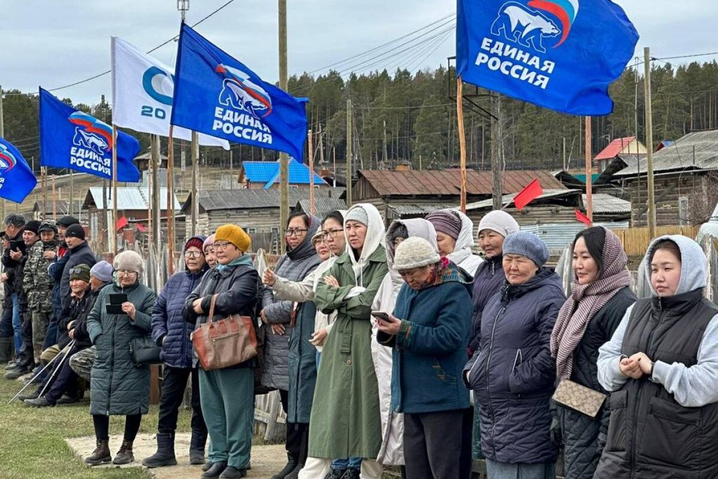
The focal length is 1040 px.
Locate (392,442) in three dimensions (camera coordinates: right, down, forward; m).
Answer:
(0.20, 1.22, 6.22)

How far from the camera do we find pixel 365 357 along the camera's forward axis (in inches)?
255

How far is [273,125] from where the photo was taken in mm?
11039

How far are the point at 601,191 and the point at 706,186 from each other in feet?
55.0

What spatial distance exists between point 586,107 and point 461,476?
2.87 meters

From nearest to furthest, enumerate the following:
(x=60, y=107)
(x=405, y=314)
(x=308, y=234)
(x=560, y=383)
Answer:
(x=560, y=383), (x=405, y=314), (x=308, y=234), (x=60, y=107)

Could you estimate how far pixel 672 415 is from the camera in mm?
4195

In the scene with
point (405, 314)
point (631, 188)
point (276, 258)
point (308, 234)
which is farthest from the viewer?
point (631, 188)

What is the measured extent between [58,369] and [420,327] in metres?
7.66

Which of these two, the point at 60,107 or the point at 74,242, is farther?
the point at 60,107

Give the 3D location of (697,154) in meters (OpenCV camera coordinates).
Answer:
(12.84, -3.21, 39.28)

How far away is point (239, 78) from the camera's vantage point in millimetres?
11070

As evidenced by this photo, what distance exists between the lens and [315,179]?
68188 millimetres

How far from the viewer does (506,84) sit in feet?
24.9

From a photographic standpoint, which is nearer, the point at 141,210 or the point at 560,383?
the point at 560,383

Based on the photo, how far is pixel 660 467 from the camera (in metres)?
4.18

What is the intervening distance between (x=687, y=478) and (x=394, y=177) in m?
43.0

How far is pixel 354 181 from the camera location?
168 ft

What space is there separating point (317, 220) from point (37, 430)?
4292mm

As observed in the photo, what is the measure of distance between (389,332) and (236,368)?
2.41 metres

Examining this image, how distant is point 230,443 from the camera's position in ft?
25.2

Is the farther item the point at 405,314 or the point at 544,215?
the point at 544,215

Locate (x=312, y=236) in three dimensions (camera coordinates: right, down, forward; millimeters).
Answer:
(-345, -20, 7609)
